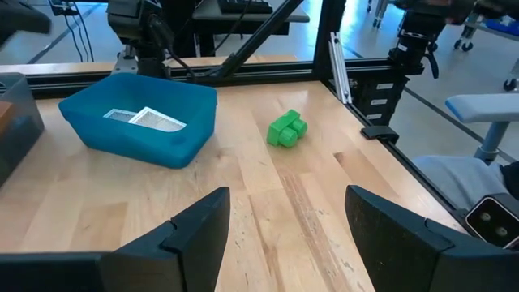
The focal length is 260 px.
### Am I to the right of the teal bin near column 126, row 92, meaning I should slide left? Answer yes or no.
Yes.

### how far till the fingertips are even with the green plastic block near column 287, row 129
About 28.0 cm.

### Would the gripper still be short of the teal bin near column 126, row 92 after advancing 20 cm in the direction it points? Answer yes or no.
Yes.

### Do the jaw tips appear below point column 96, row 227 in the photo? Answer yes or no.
No.

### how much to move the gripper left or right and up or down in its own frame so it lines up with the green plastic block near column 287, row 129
2.7 cm right; 5.1 cm down.

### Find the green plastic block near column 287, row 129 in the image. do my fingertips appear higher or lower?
Lower.

